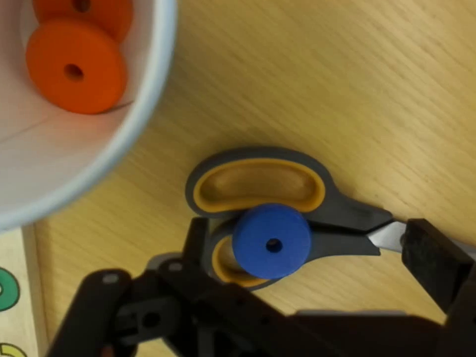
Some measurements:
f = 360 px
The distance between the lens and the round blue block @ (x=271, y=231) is 6.4 inches.
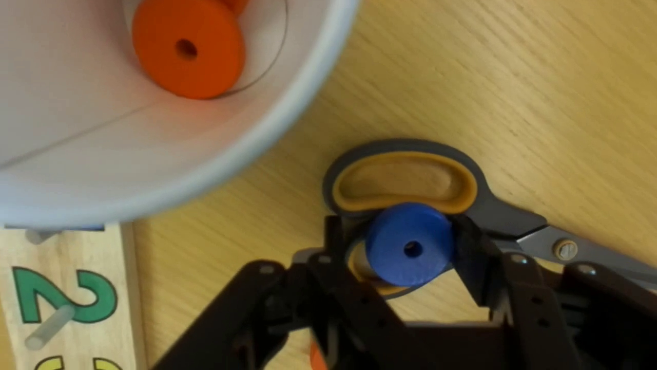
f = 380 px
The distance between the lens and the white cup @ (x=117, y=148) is 3.3 inches.
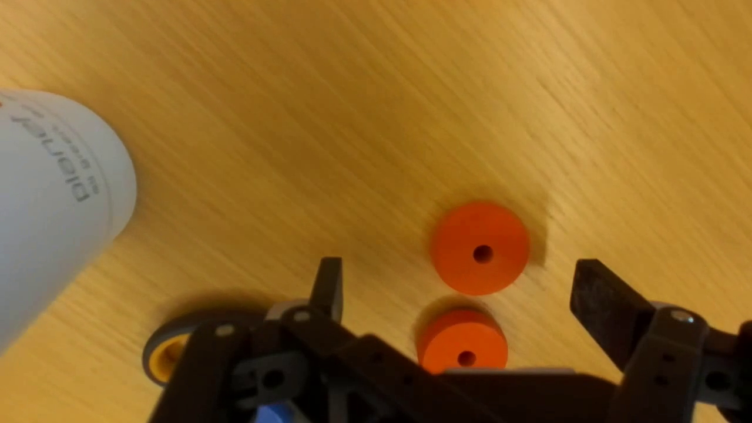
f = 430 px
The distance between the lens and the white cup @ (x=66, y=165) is 4.8 inches.
